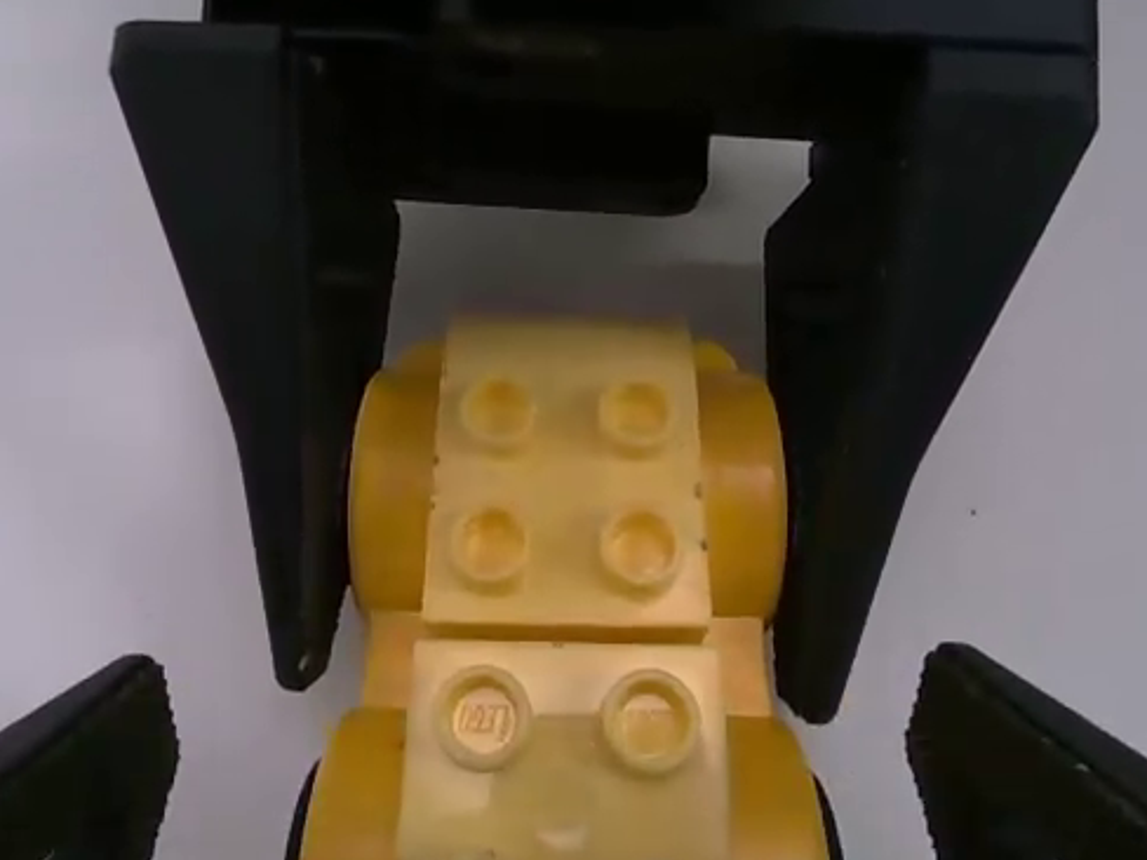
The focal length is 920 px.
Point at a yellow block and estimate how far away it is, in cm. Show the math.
Location: (562, 760)
Endpoints: (405, 781), (727, 781)
Apparent span = 727 - 405 = 322 px
True span: about 3.3 cm
Depth = focal length * true span / apparent span = 920 * 3.3 / 322 = 9.4 cm
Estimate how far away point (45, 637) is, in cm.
13.7
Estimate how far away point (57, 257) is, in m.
0.17
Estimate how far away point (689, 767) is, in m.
0.09
